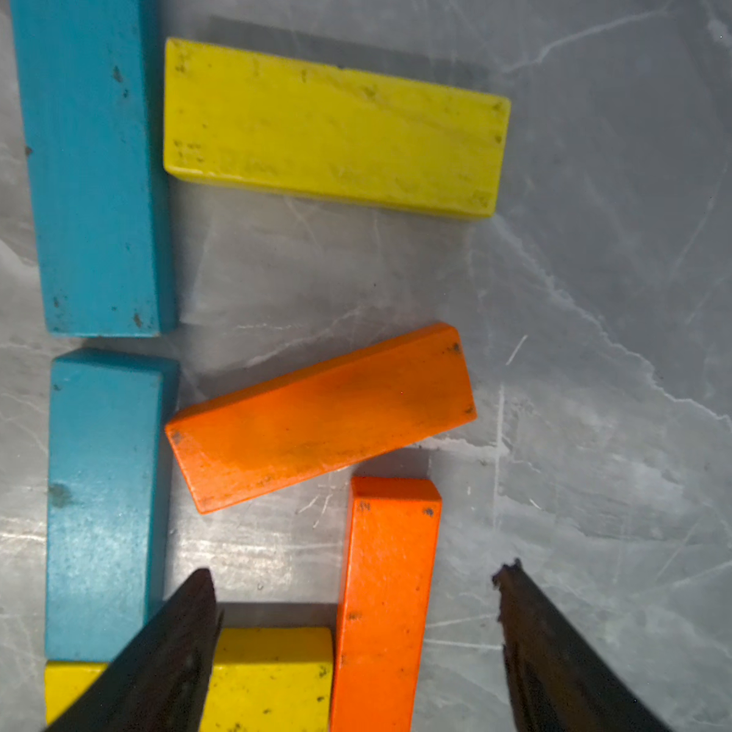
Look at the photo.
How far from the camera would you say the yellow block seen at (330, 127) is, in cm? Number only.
10.8

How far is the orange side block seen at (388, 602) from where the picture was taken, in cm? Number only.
13.9

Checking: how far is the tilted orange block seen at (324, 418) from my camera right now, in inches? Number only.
4.9

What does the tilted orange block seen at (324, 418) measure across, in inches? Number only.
1.2

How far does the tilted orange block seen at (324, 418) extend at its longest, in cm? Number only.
9.0

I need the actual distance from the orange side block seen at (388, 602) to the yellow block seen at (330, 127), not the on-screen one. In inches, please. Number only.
5.5

